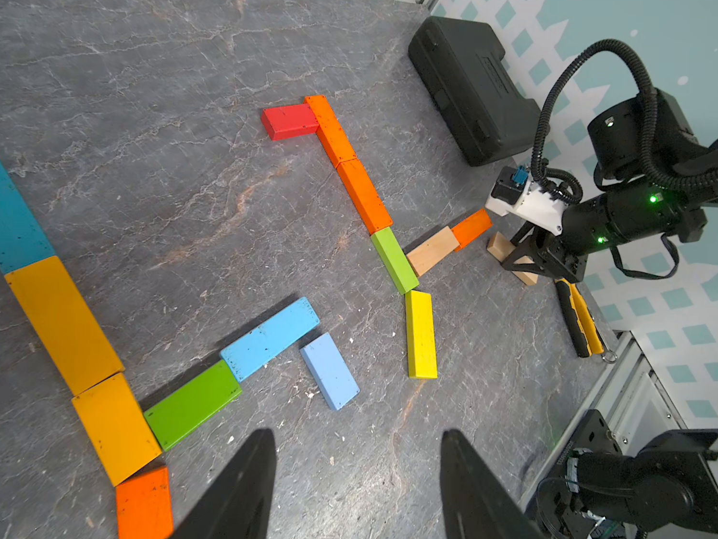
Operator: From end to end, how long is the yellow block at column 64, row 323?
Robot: 8.9 cm
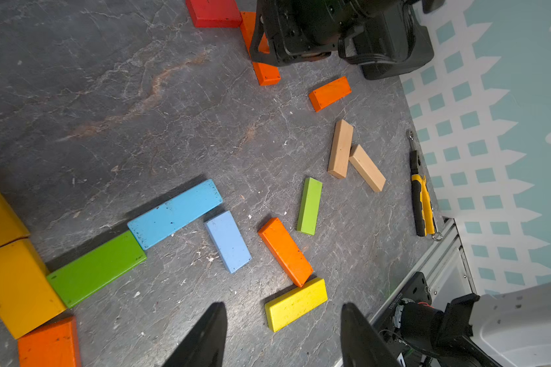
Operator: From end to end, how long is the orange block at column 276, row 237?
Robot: 9.1 cm
